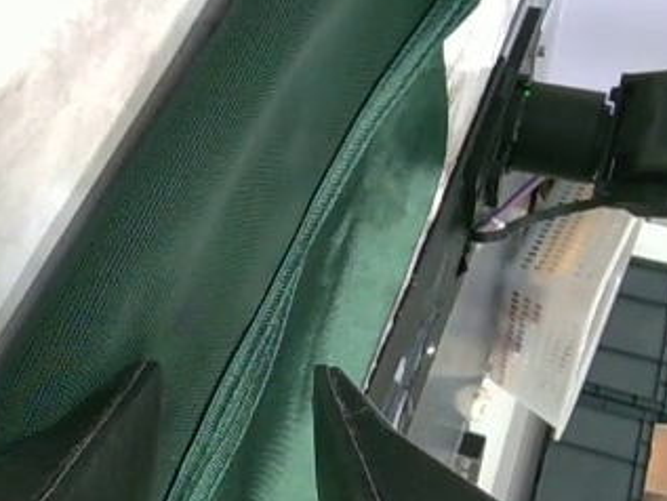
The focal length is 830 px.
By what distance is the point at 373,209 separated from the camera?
10.32 inches

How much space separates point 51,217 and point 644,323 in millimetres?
2745

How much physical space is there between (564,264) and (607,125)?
0.366 m

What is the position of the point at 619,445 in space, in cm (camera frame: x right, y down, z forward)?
(86.2, 59.2, 255.0)

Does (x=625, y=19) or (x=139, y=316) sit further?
(x=625, y=19)

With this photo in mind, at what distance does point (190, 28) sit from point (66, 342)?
2.28 inches

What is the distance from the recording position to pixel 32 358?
0.370 ft

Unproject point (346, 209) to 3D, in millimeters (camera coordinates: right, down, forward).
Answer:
(3, -12, 239)

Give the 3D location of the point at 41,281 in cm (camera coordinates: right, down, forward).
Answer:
(-4.2, 0.4, 11.5)

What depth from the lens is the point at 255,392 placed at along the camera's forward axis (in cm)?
18.7

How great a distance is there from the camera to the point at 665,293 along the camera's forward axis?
2.668 m

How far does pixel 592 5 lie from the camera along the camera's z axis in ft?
2.717

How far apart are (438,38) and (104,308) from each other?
129 millimetres

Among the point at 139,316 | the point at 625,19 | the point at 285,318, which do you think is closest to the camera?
the point at 139,316

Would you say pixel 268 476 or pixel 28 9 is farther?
pixel 268 476

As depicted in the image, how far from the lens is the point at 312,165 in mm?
184

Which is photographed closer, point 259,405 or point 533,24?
point 259,405

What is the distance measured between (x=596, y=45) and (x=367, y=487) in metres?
0.840

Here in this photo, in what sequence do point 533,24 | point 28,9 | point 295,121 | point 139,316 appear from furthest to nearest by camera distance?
point 533,24 → point 295,121 → point 139,316 → point 28,9

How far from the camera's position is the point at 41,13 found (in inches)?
4.02

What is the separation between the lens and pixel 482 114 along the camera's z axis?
20.80 inches

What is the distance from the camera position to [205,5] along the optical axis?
0.143m

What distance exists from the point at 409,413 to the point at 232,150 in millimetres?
377
